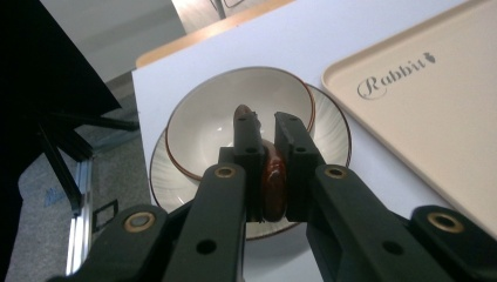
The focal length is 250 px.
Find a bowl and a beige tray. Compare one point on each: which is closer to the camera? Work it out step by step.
Bowl: pixel (263, 87), depth ~ 22.6 cm
Beige tray: pixel (415, 86), depth ~ 25.8 cm
Comparison: 22.6 < 25.8
Closer: bowl
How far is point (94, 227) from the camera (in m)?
1.034
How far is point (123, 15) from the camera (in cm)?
146.3
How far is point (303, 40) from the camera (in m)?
0.369
